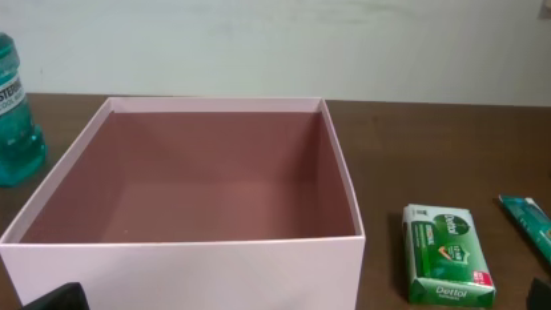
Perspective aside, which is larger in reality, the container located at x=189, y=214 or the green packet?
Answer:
The container
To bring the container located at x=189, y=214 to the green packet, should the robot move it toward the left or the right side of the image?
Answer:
Right
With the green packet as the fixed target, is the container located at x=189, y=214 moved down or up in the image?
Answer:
Down
